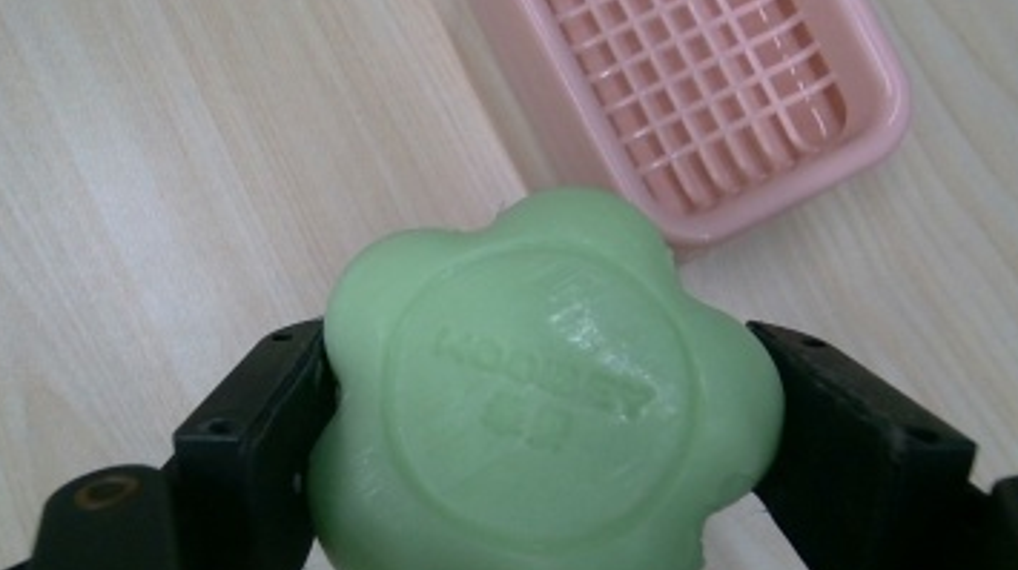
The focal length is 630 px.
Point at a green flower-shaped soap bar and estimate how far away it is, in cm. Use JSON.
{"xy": [543, 422], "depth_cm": 7.1}
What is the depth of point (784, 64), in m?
0.18
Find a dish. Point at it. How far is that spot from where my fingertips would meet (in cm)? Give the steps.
Where the fingertips would meet: at (524, 348), depth ≈ 11.2 cm
Dish: at (712, 90), depth ≈ 17.7 cm
Forward = object depth - fingertip depth = 17.7 - 11.2 = 6.5 cm
Right of the fingertips ≈ 5.9 cm
Down from the fingertips ≈ -7.0 cm
Total distance = √(forward² + right² + down²) = √(6.5² + 5.9² + (-7.0)²) = 11.2 cm
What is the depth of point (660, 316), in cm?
7.2
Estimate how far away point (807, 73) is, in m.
0.18
